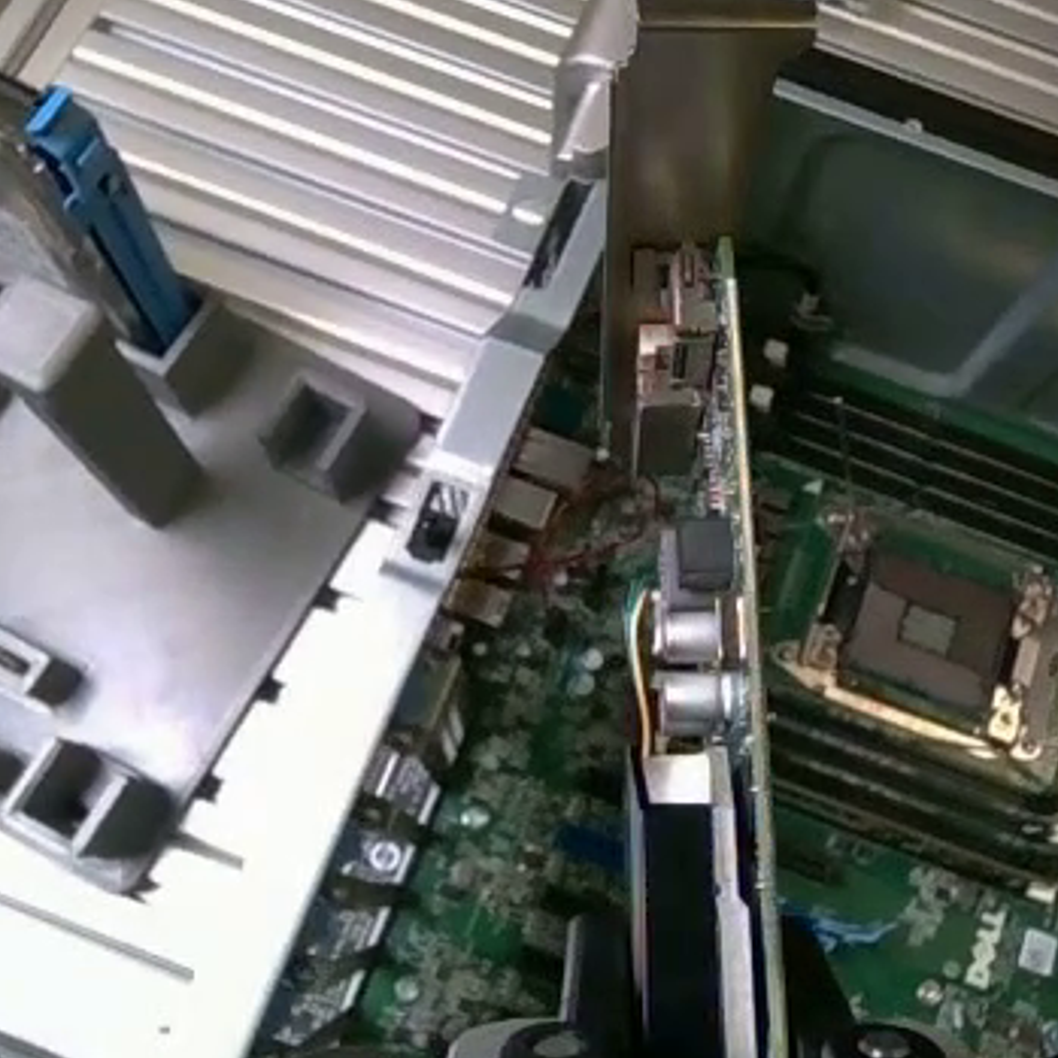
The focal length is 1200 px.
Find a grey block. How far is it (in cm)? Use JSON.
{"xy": [43, 341], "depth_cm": 31.9}
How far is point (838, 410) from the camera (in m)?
0.463
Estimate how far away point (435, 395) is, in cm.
47.8
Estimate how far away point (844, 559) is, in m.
0.446
